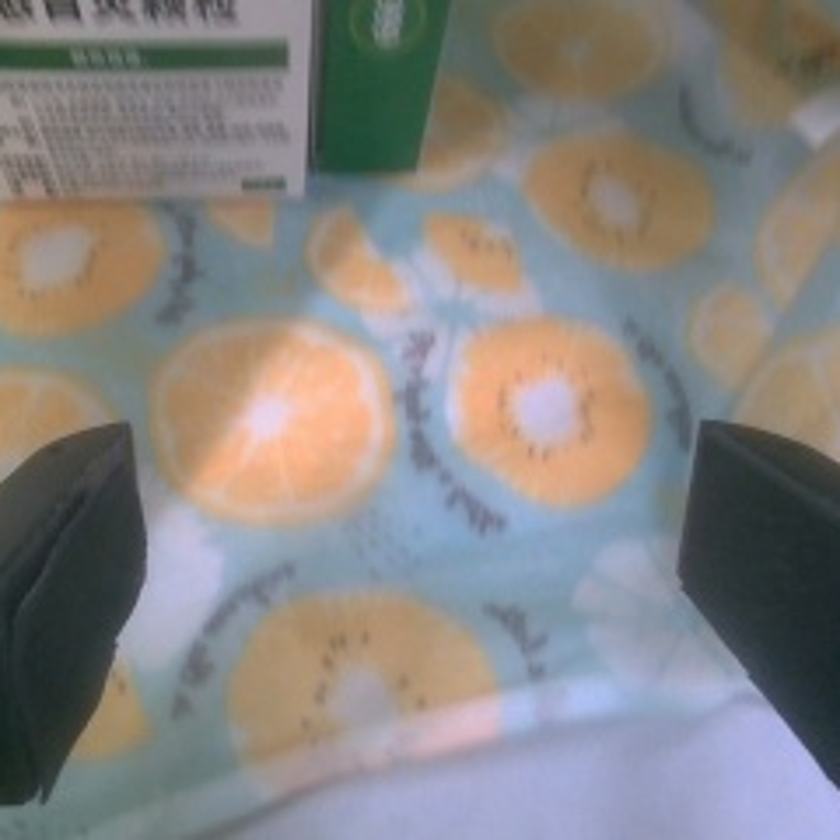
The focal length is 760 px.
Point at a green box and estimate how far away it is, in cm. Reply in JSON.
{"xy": [379, 33], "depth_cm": 15.9}
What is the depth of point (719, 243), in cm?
19.8
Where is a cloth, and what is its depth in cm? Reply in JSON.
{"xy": [712, 225], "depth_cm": 20.0}
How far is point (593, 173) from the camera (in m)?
0.20
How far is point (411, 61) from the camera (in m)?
0.17
